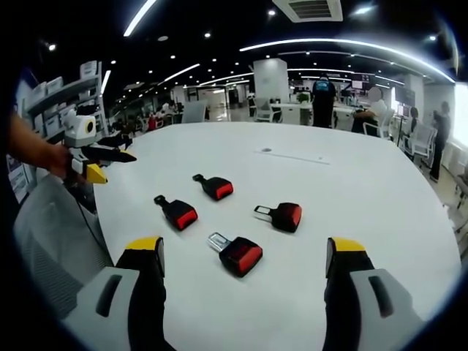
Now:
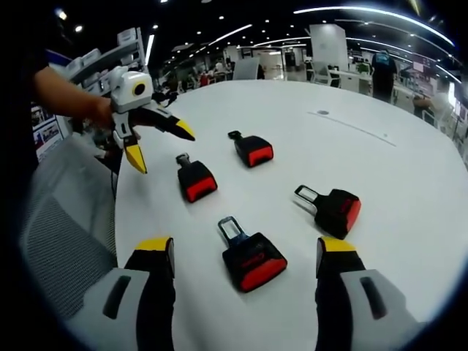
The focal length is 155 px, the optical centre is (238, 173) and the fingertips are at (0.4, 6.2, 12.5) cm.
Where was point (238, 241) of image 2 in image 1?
[226, 244]
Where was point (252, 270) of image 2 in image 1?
[243, 256]
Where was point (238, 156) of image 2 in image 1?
[205, 193]
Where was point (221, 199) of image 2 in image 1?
[202, 225]
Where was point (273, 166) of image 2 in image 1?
[235, 197]
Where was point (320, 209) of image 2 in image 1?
[274, 217]
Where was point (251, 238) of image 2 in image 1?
[235, 241]
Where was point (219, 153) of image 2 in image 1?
[189, 192]
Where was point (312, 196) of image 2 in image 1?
[266, 210]
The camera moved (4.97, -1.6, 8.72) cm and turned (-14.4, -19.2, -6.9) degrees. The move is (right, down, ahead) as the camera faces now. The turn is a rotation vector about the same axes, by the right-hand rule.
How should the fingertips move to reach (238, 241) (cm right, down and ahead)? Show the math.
In image 1: (226, 244)
Lens distortion: too large to triangulate
Depth ≈ 15.3 cm
Right of the camera ≈ 0.0 cm
Down from the camera ≈ 7.3 cm
Offset = (right, down, depth) − fingertips = (0.0, 7.3, 15.3) − (0.4, 6.2, 12.5) = (-0.4, 1.1, 2.8) cm
Would closing now pinch that exact spot? no
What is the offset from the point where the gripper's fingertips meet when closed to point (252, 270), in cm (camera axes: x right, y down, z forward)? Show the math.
In image 1: (243, 256)
Lens distortion: significant, but it mostly cancels in the depth
With the camera's turn undone = (243, 256) rotated by (14.4, 19.2, 6.9) degrees = (287, 217)
Parallax in y = 217 − 270 = -53 px
Pixels from centre = 217 − 173 = 44 px
Depth = (focal length × move down − pixels from centre × move ahead) ÷ parallax = (155 × (-1.6) − 44 × 8.72) ÷ (-53) = (-248 − 383.68) ÷ (-53) = -631.68 ÷ (-53) = 11.9 cm
Right of the camera ≈ 1.3 cm
Down from the camera ≈ 8.7 cm
Offset = (right, down, depth) − fingertips = (1.3, 8.7, 11.9) − (0.4, 6.2, 12.5) = (0.9, 2.5, -0.6) cm
Would closing now pinch that exact spot? no
